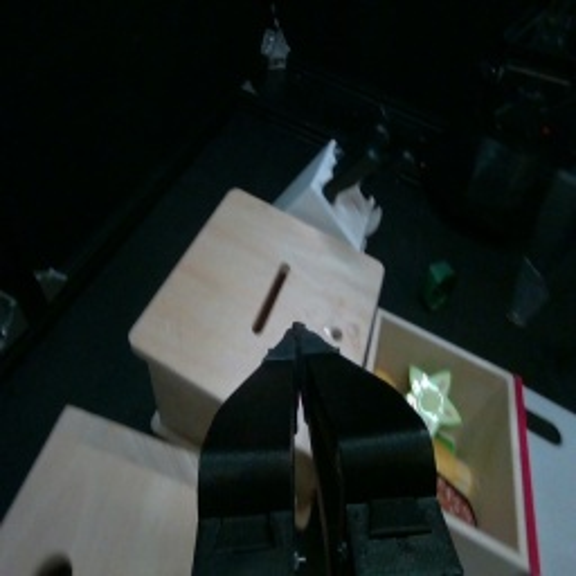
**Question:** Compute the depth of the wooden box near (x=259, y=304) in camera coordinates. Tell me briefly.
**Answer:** From where the picture was taken, the wooden box near (x=259, y=304) is about 26.8 centimetres away.

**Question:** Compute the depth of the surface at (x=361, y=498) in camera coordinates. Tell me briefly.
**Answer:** From where the picture was taken, the surface at (x=361, y=498) is about 7.1 centimetres away.

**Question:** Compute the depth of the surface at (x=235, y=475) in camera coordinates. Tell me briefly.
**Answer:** From where the picture was taken, the surface at (x=235, y=475) is about 7.0 centimetres away.

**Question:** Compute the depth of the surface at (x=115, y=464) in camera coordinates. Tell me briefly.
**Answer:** From where the picture was taken, the surface at (x=115, y=464) is about 18.2 centimetres away.

